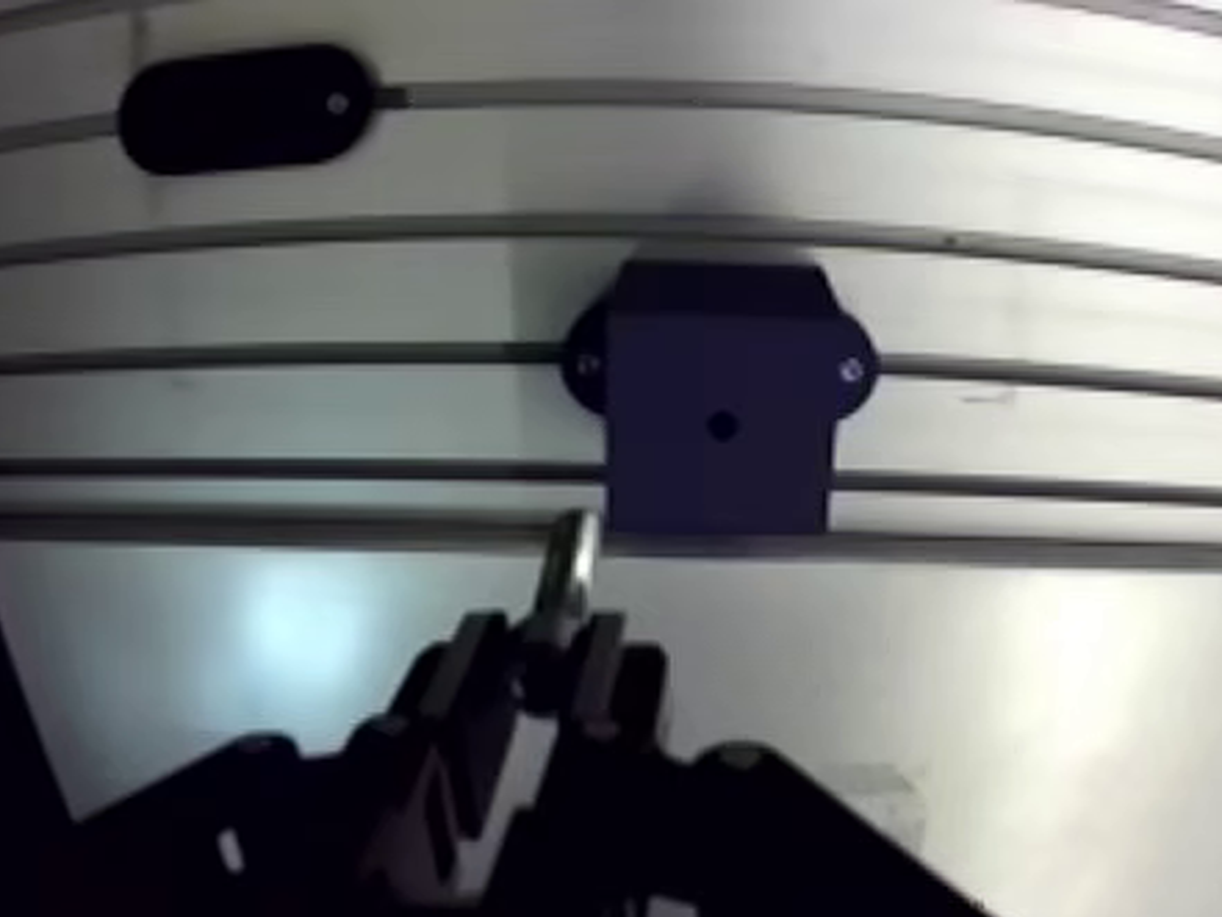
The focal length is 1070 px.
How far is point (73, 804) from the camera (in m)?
0.489
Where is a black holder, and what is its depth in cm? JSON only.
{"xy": [719, 358], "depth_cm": 32.8}
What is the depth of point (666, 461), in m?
0.344
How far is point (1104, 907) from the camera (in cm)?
54.4
